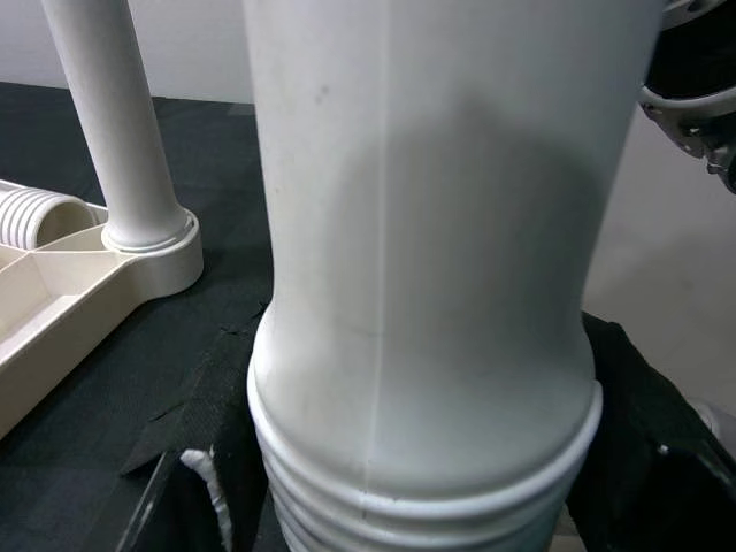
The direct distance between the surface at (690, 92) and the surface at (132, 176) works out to 28.6 cm.
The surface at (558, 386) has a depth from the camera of 6.0 cm.
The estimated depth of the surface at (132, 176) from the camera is 27.5 cm.
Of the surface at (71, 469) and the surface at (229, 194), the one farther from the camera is the surface at (229, 194).
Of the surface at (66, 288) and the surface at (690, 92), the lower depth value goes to the surface at (690, 92).
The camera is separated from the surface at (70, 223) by 31.5 cm.
